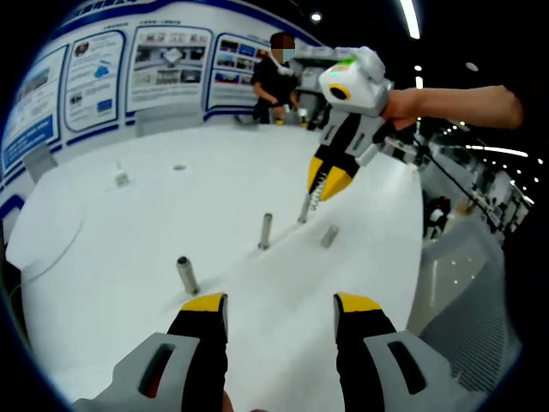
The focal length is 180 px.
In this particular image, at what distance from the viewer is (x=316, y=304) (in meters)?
0.198

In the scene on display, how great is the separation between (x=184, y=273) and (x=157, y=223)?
0.156m

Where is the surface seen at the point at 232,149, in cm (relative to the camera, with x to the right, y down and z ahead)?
(-16.6, -22.2, 62.8)

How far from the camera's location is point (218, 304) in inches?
3.27

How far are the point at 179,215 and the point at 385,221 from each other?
45.2cm

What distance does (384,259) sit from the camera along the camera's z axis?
11.02 inches

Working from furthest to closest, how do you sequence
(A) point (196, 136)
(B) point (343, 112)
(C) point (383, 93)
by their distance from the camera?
1. (A) point (196, 136)
2. (B) point (343, 112)
3. (C) point (383, 93)

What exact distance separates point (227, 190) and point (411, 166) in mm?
1113

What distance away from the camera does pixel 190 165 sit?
46.6 centimetres

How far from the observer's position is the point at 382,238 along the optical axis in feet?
1.088

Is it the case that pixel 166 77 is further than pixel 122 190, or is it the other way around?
pixel 166 77

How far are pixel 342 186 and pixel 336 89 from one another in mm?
118

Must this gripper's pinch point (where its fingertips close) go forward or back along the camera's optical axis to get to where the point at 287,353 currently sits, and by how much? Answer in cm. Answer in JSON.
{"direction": "forward", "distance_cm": 2.7}

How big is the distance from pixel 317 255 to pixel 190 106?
1071 millimetres

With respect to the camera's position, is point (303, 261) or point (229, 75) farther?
point (229, 75)

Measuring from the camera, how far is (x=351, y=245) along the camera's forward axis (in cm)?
29.9

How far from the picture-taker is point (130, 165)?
1.378ft

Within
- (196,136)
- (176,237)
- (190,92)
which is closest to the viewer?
(176,237)

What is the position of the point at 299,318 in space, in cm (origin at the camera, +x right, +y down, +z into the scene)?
(2.5, 12.3, 18.0)

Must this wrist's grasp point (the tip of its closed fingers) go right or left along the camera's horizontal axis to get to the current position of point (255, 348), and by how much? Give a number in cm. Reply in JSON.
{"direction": "left", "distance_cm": 2.6}

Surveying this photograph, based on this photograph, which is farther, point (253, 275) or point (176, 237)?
point (176, 237)

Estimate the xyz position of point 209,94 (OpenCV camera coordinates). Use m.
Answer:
(-0.833, -1.419, 1.805)

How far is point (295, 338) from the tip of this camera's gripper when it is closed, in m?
0.090

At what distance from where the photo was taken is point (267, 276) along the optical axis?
224mm

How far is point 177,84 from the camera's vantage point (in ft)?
4.702

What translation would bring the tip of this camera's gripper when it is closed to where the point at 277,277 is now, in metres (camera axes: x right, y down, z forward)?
(-0.003, 0.028, 0.109)
